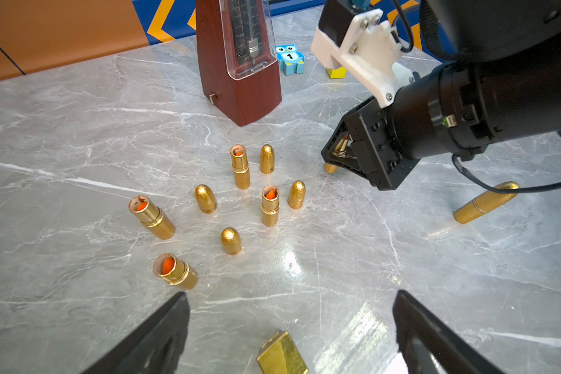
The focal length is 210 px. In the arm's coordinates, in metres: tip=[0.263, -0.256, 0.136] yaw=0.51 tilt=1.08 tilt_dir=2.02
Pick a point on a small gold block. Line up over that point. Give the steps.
Small gold block: pixel (282, 355)
Going straight down, the gripper lands at: (277, 320)
Gap right in the image ≈ 0.000 m
Gap up in the image ≈ -0.021 m
Image right, in the arm's axes = (cos(yaw), sin(yaw)) = (cos(0.51), sin(0.51)) = (0.873, 0.488)
Image up, in the arm's axes = (-sin(yaw), cos(yaw)) = (-0.488, 0.873)
Move = gap right · image right + gap up · image up = 0.000 · (0.873, 0.488) + (-0.021) · (-0.488, 0.873) = (0.010, -0.018) m
New position = tip + move = (0.263, -0.256) + (0.010, -0.018) = (0.273, -0.274) m
Distance to move = √(0.010² + (-0.018)²) = 0.021 m
Lined up before the move (within 0.02 m)? 0.021 ≥ 0.02, so no
